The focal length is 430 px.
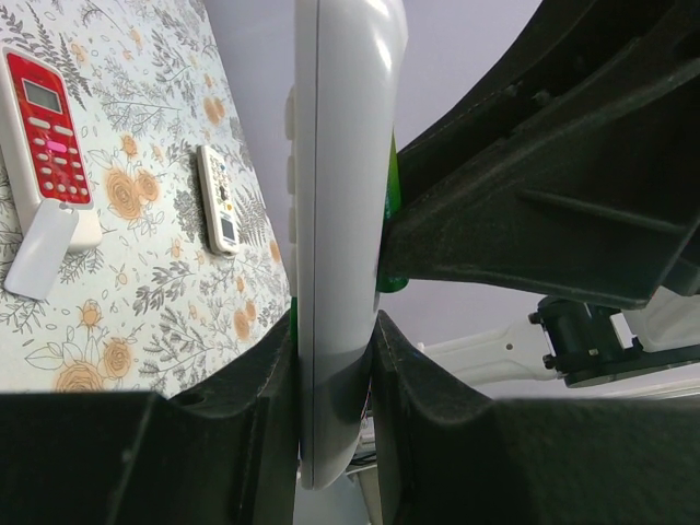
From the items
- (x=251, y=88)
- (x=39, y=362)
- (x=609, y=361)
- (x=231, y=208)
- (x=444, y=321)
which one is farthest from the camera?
(x=444, y=321)

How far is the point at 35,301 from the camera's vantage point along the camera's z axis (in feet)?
0.849

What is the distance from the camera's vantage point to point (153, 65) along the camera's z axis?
0.473m

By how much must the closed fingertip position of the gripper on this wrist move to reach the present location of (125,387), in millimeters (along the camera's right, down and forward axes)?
(-158, 71, 163)

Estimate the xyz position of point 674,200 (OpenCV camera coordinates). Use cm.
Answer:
(8.5, -1.7, 10.9)

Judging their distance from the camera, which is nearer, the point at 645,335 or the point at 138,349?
the point at 138,349

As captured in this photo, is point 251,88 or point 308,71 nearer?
point 308,71

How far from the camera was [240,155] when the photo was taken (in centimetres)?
67.0

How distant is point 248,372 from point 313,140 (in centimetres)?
4.9

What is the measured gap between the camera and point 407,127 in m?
0.726

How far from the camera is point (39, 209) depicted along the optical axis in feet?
0.831

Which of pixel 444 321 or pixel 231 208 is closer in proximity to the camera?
pixel 231 208

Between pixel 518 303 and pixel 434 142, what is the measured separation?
730 millimetres

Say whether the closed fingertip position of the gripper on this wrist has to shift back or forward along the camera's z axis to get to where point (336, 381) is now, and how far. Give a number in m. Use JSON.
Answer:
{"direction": "back", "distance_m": 0.046}

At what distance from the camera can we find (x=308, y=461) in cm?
11.4

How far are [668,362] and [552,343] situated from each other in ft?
0.313

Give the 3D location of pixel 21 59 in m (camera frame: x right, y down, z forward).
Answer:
(-0.205, -0.132, 0.271)

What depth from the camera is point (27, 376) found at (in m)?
0.241

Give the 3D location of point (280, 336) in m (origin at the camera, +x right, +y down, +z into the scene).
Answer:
(-0.016, 0.019, 0.115)

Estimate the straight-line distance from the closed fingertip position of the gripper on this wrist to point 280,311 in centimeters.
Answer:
54.3

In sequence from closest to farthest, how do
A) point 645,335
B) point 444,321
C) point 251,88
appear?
1. point 645,335
2. point 251,88
3. point 444,321

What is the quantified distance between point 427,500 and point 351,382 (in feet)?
0.152

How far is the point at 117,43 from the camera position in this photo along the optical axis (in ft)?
1.359

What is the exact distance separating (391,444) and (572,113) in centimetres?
8.0

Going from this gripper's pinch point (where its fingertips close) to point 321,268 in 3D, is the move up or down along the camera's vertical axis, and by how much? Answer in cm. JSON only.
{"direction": "up", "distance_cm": 1.8}

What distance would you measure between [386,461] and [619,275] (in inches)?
3.24

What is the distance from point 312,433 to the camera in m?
0.110
